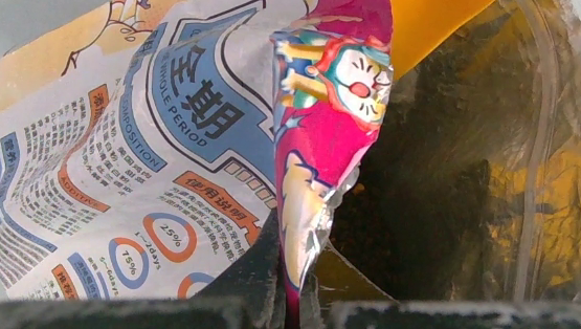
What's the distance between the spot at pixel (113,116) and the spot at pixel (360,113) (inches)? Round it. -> 4 in
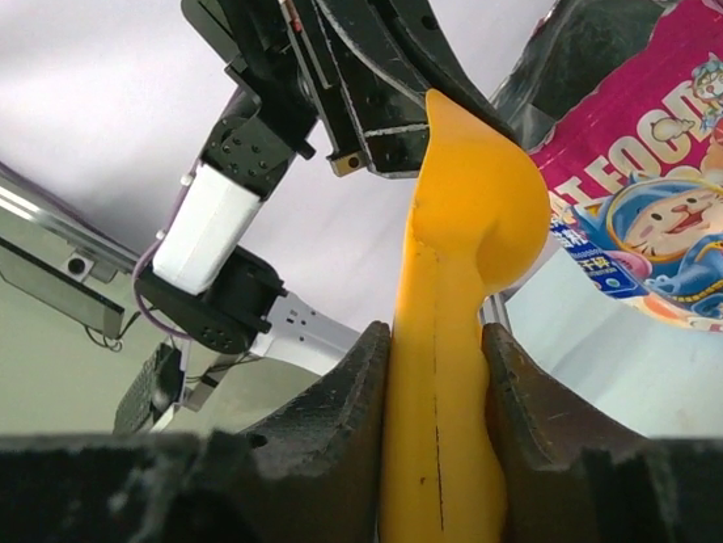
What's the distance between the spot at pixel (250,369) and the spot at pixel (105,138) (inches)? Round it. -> 17 in
